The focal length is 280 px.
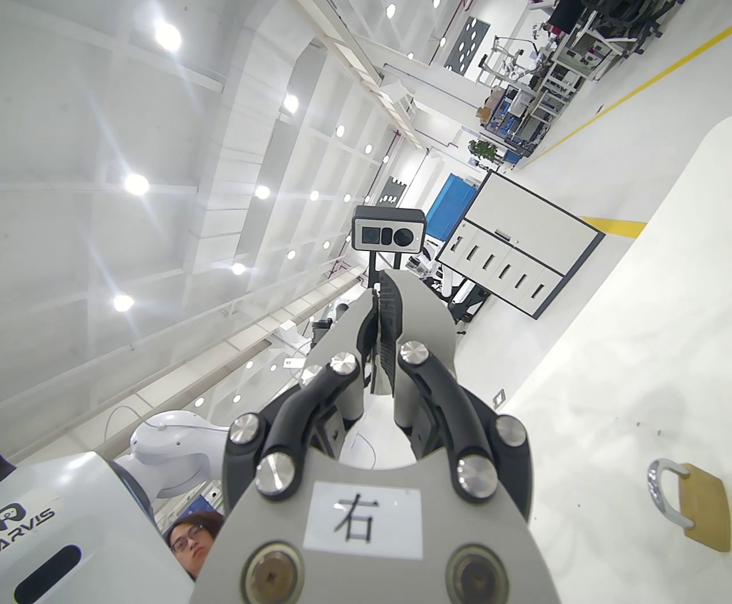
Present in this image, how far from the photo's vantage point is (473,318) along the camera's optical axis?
11.682 feet

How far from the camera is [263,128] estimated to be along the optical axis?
3408mm

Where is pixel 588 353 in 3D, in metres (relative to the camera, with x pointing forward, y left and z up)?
(0.353, -0.292, -0.084)

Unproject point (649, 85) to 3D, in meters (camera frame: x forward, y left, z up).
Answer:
(2.224, -2.574, 1.904)

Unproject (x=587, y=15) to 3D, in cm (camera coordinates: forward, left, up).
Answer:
(299.1, -270.8, 346.8)

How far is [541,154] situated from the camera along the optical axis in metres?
4.849

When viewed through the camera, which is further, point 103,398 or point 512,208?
point 103,398

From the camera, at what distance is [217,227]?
142.61 inches

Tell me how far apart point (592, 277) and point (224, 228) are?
4.093m

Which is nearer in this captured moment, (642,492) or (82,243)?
(642,492)

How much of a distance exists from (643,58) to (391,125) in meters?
4.739

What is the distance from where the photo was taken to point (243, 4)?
2451 millimetres

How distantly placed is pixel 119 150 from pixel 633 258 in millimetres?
3534

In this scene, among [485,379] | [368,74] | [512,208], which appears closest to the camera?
[512,208]

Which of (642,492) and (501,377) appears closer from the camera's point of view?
(642,492)

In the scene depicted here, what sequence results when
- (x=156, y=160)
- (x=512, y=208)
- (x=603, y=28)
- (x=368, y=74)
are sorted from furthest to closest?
1. (x=368, y=74)
2. (x=603, y=28)
3. (x=156, y=160)
4. (x=512, y=208)

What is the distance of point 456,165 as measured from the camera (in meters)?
6.174

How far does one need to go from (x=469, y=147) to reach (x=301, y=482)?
696.3 cm

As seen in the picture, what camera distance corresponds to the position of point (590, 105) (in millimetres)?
3648

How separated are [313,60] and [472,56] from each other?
4013 millimetres

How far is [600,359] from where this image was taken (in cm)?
32.8

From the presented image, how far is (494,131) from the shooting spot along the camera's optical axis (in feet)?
17.035

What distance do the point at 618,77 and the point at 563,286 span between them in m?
3.394
